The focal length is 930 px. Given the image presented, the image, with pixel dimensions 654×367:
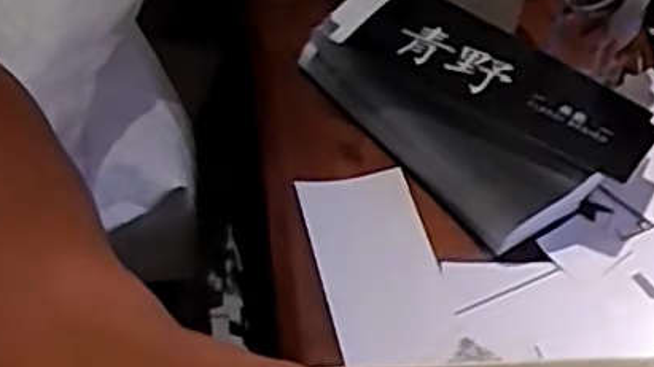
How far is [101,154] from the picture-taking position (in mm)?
590

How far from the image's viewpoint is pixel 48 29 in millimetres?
562

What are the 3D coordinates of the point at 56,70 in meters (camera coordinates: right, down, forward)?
(-0.157, -0.066, 0.534)

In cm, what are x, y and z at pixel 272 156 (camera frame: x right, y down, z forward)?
(-3.8, -2.0, 65.6)

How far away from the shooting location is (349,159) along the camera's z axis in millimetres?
633

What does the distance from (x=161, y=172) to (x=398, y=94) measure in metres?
0.168

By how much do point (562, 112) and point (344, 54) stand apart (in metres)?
0.153

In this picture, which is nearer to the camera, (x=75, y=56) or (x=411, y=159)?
(x=75, y=56)

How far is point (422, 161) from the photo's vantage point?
61.2cm

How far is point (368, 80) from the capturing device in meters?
0.628

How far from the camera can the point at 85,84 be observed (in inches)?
22.17

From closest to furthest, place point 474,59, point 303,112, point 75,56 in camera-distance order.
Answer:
point 75,56 → point 474,59 → point 303,112

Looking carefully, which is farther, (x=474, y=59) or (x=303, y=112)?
(x=303, y=112)

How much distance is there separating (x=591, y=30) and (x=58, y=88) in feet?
1.187

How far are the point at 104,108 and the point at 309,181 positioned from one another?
142 mm

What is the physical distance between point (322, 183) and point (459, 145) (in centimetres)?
9.3

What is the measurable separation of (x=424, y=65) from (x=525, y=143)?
8.5 cm

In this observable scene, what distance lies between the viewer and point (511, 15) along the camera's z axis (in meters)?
0.682

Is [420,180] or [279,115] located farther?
[279,115]

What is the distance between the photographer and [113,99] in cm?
61.7

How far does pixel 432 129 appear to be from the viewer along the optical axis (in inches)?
23.79

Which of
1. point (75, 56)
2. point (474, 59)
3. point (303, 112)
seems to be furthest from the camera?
point (303, 112)

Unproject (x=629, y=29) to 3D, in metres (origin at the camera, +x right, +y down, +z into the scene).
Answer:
(0.211, -0.108, 0.642)
